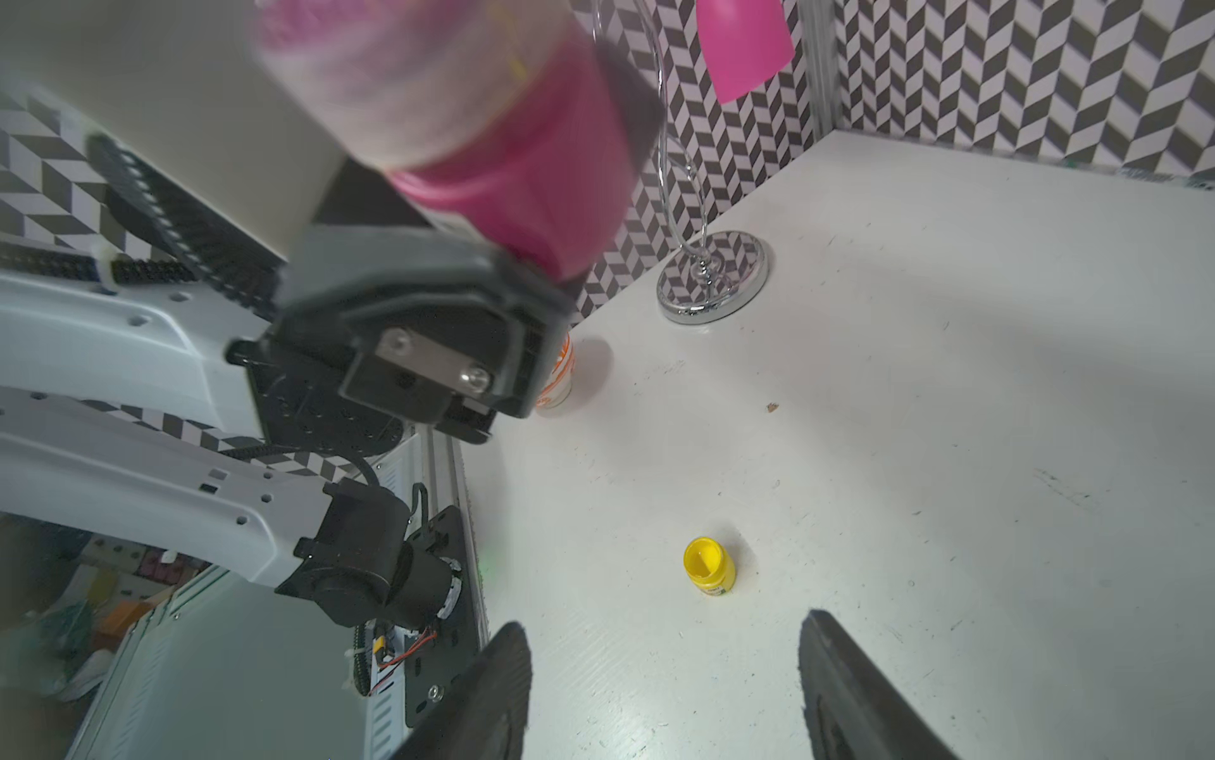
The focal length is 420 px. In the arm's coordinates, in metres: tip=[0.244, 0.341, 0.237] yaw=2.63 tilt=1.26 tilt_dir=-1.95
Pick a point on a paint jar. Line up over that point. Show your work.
Paint jar: pixel (706, 560)
Spot straight below the gripper: below the picture
Gap right in the picture ≈ -0.033 m
Gap up in the picture ≈ 0.108 m
Picture right, in the arm's axes = (cos(yaw), sin(yaw)) = (cos(2.63), sin(2.63)) = (-0.872, 0.490)
Picture up, in the arm's axes = (-sin(yaw), cos(yaw)) = (-0.490, -0.872)
Move = gap right × picture right + gap up × picture up = -0.033 × (-0.872, 0.490) + 0.108 × (-0.490, -0.872) = (-0.024, -0.110) m
Target = tip + move = (0.244, 0.341) + (-0.024, -0.110) = (0.220, 0.231) m
Length of the move = √((-0.024)² + (-0.110)²) = 0.113 m
Lined up before moving (within 0.02 m)? 0.113 ≥ 0.02, so no
